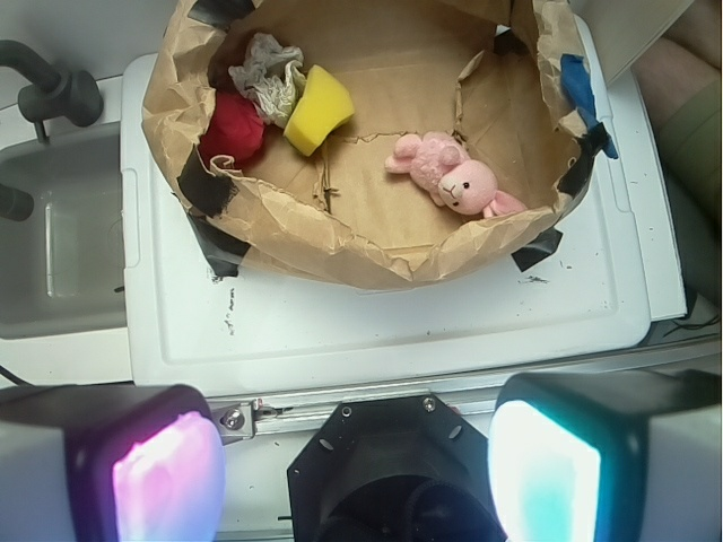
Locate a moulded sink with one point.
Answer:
[57,247]

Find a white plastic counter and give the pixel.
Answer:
(373, 328)

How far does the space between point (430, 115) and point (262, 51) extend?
0.140 meters

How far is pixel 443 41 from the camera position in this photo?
298 mm

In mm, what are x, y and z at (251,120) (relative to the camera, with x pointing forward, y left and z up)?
(272, 68, 116)

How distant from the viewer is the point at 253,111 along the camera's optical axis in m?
0.275

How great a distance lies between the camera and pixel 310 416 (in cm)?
30.1

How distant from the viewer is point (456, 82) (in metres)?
0.298

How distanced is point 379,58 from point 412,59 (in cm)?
2.9

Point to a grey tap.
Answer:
(50, 84)

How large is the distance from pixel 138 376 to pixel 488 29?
40.8 centimetres

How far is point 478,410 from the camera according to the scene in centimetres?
29.5

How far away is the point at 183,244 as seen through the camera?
1.038 ft

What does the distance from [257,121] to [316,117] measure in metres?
0.045

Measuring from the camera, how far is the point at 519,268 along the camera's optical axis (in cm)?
30.4

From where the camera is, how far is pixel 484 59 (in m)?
0.292

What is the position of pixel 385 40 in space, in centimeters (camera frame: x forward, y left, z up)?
(29.7, -3.5, 19.4)
